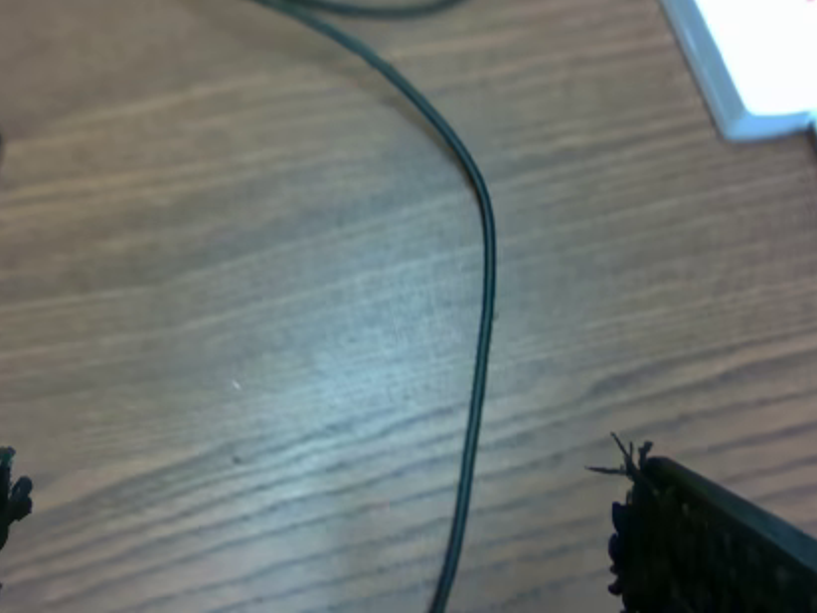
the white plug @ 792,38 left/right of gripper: right
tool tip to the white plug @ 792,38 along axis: 7.0 in
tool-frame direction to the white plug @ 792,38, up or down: up
